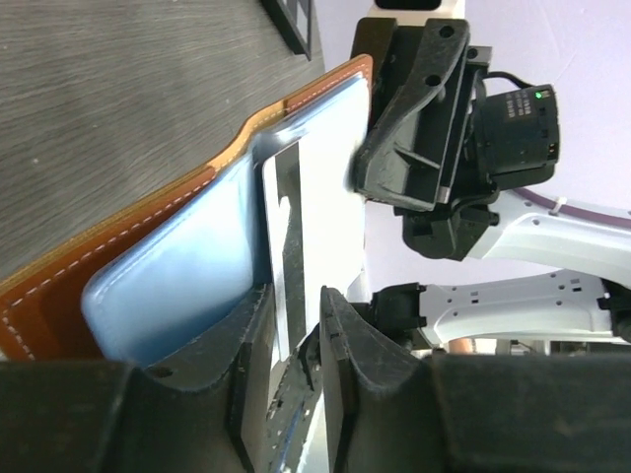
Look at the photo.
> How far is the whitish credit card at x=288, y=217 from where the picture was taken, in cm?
13.6 centimetres, roughly.
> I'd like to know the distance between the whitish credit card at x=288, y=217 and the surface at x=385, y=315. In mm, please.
My estimate is 436 millimetres.
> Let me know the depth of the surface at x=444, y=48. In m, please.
Somewhere near 0.218 metres.
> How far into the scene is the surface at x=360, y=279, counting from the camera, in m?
The camera is 0.868 metres from the surface at x=360, y=279.
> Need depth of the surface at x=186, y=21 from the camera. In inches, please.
Depth: 12.6 inches.
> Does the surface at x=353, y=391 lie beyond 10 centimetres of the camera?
no
